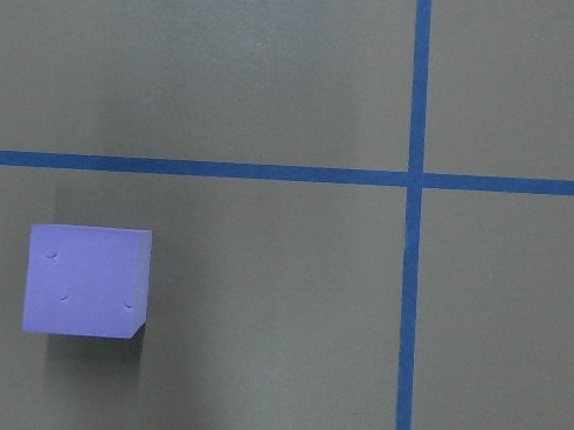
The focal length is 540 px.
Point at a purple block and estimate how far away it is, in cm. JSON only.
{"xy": [87, 276], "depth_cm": 30.1}
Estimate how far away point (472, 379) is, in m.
0.356
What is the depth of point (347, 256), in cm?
36.1
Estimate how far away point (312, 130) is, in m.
0.364
